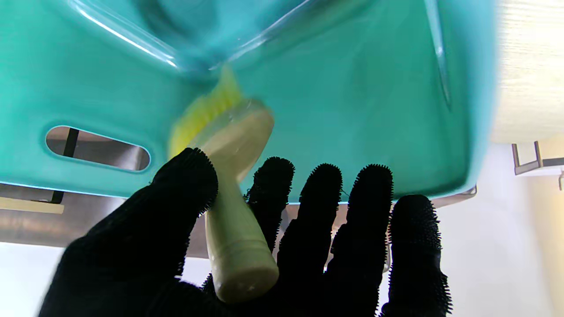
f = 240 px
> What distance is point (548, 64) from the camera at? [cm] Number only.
21.3
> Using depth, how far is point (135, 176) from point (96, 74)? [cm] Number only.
9.1
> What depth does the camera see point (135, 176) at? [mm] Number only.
215
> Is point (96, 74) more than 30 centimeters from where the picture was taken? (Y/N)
N
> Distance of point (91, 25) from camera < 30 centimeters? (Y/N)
Y
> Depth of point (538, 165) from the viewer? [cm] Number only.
37.3
